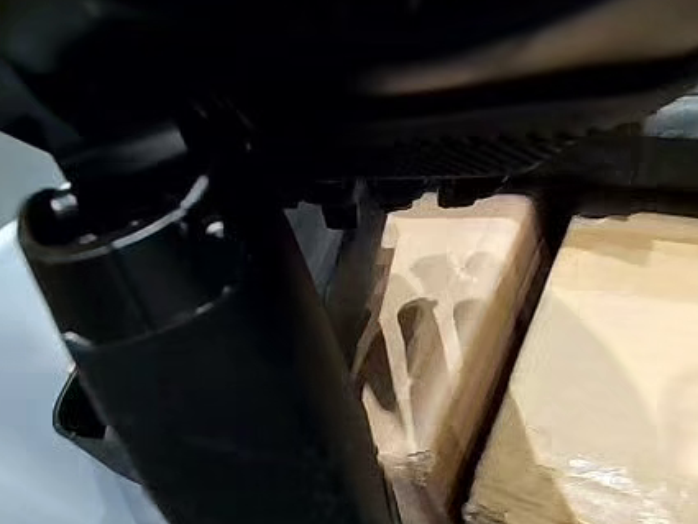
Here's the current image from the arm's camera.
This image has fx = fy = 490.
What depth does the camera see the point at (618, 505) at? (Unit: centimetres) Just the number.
14

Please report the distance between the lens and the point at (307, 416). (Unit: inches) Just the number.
3

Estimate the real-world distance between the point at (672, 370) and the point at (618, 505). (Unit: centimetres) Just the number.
5

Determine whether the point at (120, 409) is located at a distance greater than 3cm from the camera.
yep

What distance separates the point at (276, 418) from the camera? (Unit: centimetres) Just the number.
7

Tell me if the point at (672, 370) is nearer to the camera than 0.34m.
yep

